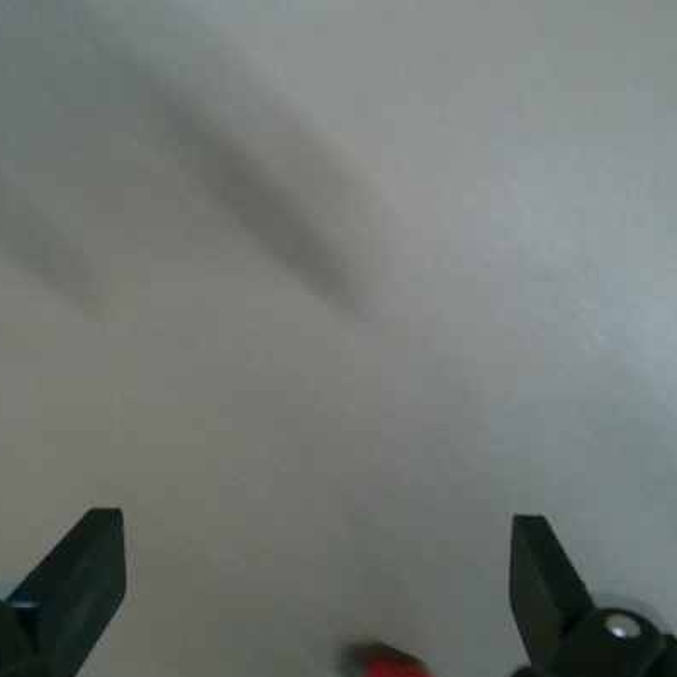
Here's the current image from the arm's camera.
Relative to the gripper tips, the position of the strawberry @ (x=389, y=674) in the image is lower.
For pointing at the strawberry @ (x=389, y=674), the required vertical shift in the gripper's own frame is down.
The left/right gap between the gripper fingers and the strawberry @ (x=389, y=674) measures 0.02 meters right.
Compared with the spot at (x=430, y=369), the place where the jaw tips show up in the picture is lower.
